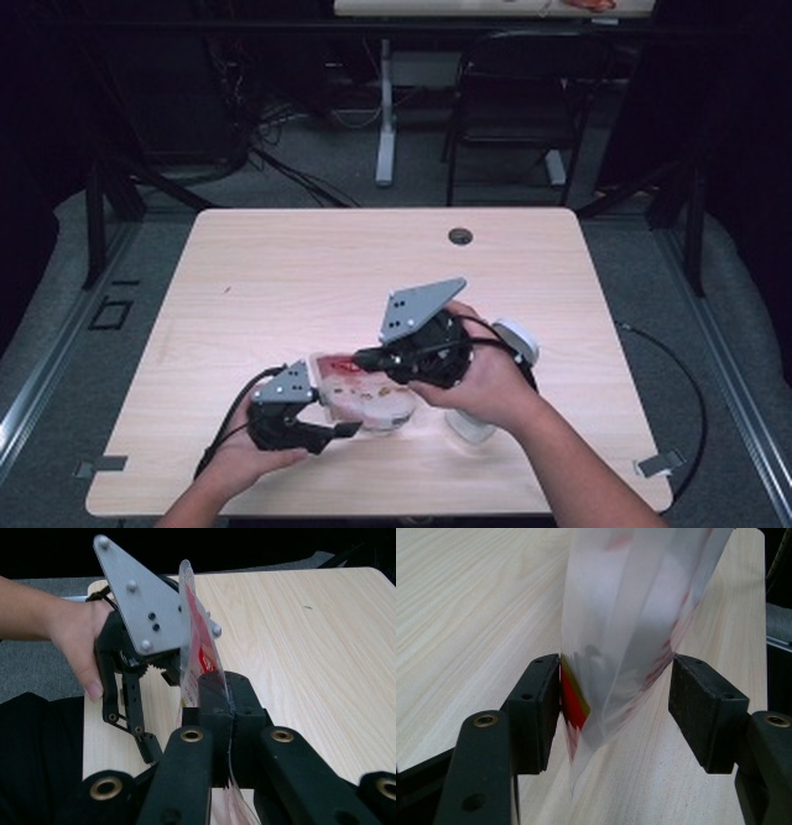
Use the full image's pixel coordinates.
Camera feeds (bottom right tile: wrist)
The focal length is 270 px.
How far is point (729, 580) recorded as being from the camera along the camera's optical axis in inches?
12.02

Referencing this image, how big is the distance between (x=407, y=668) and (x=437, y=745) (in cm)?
6.7

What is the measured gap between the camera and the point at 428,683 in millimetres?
184

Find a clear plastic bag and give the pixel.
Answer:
(627, 621)

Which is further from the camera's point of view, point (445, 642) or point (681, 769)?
point (445, 642)

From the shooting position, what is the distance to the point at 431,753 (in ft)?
0.512

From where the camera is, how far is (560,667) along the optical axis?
102mm

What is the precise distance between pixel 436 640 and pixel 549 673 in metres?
0.157

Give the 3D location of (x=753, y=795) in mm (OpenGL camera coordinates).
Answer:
(41, -31, -68)

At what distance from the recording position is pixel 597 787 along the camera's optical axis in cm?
15.5

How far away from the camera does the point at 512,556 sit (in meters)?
0.289

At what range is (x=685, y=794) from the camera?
15.7 cm

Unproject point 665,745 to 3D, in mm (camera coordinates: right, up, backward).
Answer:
(47, -45, -175)

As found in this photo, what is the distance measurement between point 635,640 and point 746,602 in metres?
0.268

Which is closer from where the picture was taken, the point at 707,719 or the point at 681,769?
the point at 707,719

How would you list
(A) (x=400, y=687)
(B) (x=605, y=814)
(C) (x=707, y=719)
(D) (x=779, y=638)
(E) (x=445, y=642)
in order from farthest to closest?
(D) (x=779, y=638) → (E) (x=445, y=642) → (A) (x=400, y=687) → (B) (x=605, y=814) → (C) (x=707, y=719)

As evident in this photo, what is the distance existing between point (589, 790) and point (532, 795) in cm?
3.2

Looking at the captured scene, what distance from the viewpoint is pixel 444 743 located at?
0.161 meters
